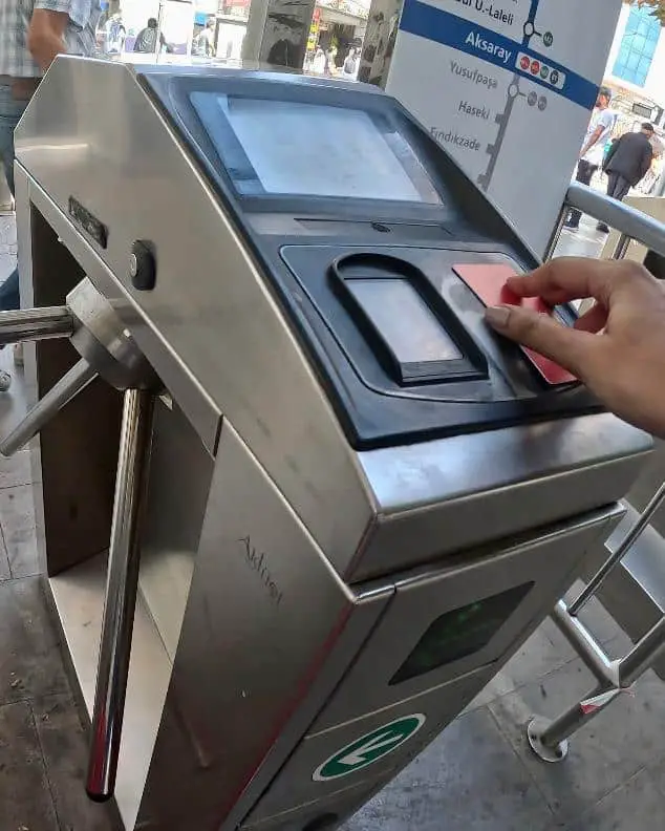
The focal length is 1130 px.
Camera distance of the red card?
A: 99.2 centimetres
B: 145.3 centimetres
C: 212.9 centimetres
D: 67.7 centimetres
D
The red card: how long?
A: 19.1 centimetres
B: 9.3 centimetres
B
